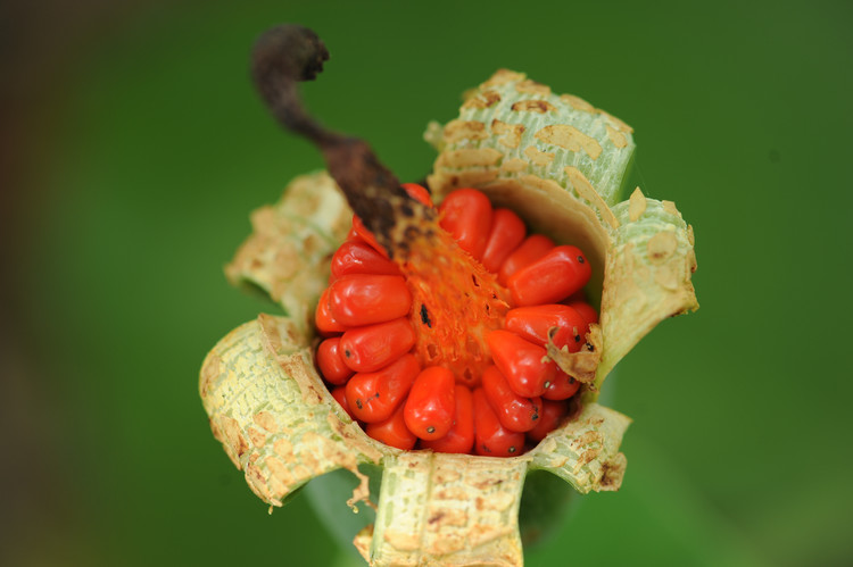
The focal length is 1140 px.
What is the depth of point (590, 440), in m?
0.133
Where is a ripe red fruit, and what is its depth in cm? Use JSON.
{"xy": [546, 322], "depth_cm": 13.5}
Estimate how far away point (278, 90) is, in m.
0.119
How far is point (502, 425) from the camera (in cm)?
13.7
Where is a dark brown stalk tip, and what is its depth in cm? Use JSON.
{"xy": [338, 149], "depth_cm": 11.8}
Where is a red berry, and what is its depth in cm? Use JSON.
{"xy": [551, 277], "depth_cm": 13.8}
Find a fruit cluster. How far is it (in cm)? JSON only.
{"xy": [495, 352], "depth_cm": 13.6}
